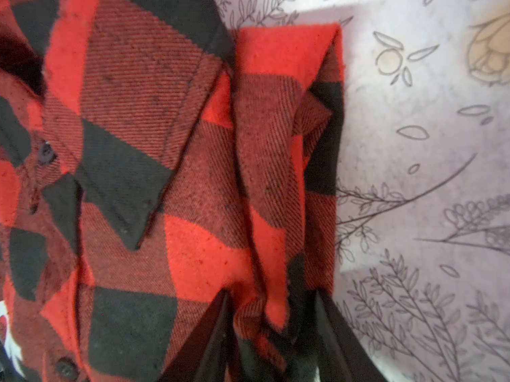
Prompt: How far does the arm still need to advance before the fingertips are even with the shirt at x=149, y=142? Use cm.
Response: 1.5

Prompt: In the picture from the camera on the wrist, what's the up/down difference between the shirt and the gripper's direction line? Use cm.
Response: up 6.1

Prompt: Give the depth of the black button at x=65, y=368 relative to the camera. Use cm.
Response: 11.9

Prompt: Please state the horizontal and vertical adjustment that aligns the gripper's axis with the black button at x=65, y=368. Use cm.
Response: left 10.8, then down 5.2

Prompt: Should the hand be moved left or right to match up with the shirt?
Response: left

